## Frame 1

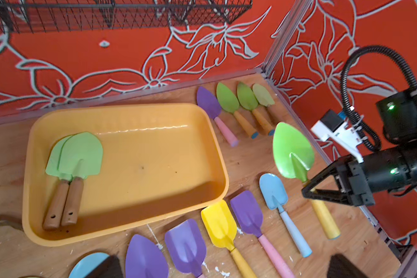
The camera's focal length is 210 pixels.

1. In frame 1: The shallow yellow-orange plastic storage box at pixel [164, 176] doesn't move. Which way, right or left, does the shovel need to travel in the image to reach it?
Left
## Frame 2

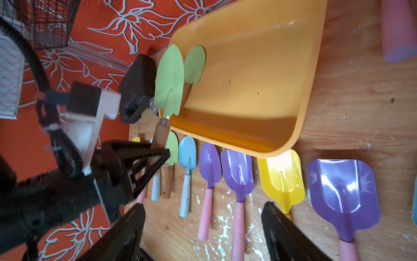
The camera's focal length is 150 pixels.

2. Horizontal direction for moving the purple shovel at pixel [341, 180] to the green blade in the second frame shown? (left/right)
Left
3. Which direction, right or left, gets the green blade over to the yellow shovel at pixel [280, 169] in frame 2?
Right
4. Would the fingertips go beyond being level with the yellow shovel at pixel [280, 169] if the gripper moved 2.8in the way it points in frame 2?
Nope
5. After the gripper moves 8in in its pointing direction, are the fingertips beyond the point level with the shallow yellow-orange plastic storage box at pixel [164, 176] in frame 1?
Nope
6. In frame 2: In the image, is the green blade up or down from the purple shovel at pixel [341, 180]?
Up
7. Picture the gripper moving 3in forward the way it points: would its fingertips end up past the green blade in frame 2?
Nope
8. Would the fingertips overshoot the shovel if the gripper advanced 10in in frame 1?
Nope
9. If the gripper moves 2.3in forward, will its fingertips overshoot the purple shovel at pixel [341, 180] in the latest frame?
Nope
